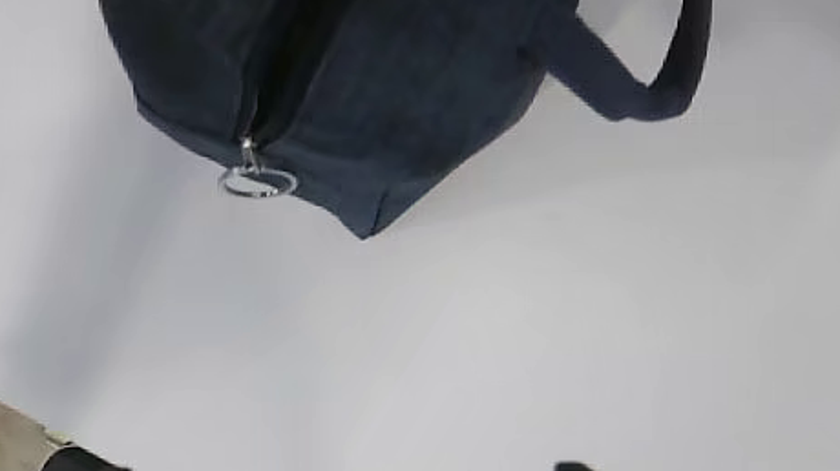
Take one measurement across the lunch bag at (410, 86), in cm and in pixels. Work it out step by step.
True span ≈ 19.6 cm
Edges: (132, 86), (696, 86)
Apparent span = 696 - 132 = 564 px
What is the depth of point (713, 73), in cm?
40.1
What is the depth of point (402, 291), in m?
0.419
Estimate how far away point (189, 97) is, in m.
0.283
